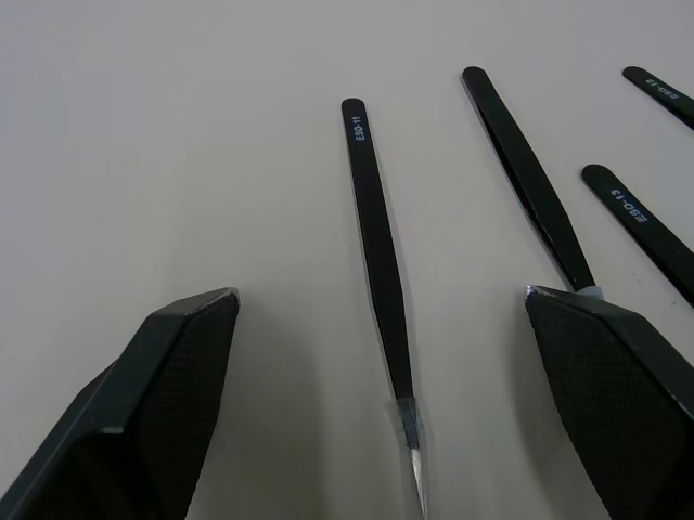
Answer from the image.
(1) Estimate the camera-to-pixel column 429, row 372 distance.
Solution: 0.093 m
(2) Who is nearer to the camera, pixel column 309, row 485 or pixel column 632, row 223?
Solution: pixel column 309, row 485
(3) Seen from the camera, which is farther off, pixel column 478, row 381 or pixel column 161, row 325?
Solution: pixel column 478, row 381
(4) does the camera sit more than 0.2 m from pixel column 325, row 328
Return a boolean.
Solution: false
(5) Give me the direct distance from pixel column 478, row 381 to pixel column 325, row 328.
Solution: 0.036 m
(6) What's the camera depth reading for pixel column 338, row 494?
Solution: 0.080 m
